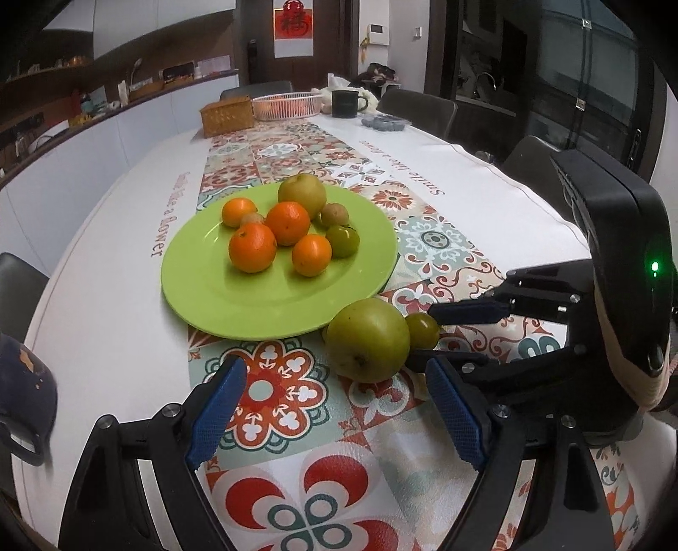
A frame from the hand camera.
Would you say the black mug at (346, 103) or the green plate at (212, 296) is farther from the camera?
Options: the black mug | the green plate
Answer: the black mug
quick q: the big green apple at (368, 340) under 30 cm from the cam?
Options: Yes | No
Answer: Yes
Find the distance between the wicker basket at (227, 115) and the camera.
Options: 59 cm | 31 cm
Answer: 59 cm
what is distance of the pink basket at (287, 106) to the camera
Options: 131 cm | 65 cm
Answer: 65 cm
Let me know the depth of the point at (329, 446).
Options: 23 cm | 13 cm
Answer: 13 cm
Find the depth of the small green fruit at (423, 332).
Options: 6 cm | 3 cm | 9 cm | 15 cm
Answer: 15 cm
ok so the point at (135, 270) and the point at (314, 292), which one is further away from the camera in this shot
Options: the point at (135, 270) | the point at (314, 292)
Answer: the point at (135, 270)
